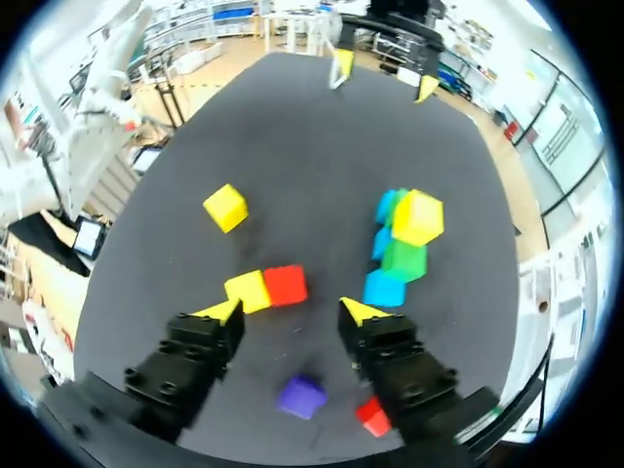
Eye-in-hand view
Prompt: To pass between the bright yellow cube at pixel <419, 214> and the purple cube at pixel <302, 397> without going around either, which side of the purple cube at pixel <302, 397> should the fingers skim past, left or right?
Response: Right.

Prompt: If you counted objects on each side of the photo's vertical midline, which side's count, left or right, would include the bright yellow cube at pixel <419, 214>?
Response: Right.

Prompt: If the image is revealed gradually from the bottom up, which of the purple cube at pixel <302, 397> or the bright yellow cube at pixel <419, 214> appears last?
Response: The bright yellow cube.

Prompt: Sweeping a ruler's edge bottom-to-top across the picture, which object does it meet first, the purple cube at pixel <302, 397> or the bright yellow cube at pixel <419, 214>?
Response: The purple cube.

